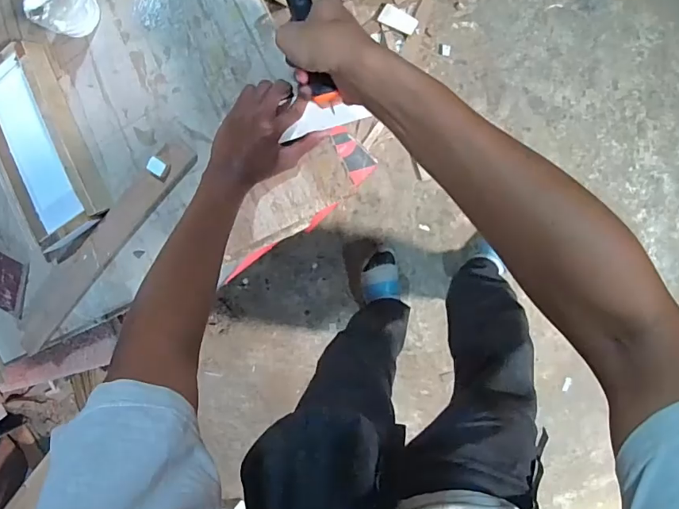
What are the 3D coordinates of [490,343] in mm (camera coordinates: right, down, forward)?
(267, 160, 828)

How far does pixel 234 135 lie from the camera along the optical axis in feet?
1.800

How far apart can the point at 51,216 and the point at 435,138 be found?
1.858 ft

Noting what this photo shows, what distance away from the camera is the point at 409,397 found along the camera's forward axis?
4.753 ft

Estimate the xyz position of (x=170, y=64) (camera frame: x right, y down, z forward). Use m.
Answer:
(-0.217, -0.241, 0.567)

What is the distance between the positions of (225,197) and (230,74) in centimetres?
17.2

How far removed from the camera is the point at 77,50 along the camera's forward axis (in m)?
0.570

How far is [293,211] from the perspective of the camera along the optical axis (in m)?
0.608

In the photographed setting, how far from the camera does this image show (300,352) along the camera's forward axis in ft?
4.745

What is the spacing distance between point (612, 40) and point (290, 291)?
46.91 inches

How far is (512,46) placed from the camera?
46.04 inches

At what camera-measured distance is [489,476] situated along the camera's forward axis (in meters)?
0.577

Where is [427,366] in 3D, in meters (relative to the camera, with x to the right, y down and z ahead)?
(0.262, 0.335, 1.419)

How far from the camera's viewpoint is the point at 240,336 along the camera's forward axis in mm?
1448

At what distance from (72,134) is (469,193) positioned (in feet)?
1.684

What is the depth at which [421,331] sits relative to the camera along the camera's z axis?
1406 mm
